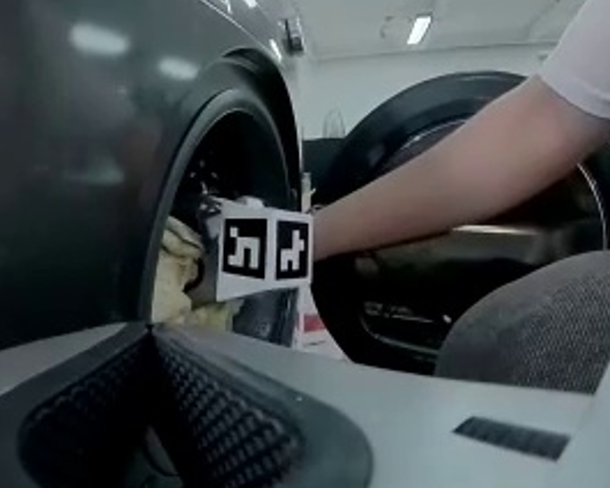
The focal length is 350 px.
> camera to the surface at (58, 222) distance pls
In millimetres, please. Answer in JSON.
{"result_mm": 114}
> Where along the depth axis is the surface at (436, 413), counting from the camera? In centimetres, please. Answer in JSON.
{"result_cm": 7.4}
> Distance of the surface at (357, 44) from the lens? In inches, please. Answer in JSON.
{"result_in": 160.2}
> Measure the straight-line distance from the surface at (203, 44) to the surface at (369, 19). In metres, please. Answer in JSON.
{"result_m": 4.069}
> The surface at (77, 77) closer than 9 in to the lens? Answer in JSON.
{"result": true}
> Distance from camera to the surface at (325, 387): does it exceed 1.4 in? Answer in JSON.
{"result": true}
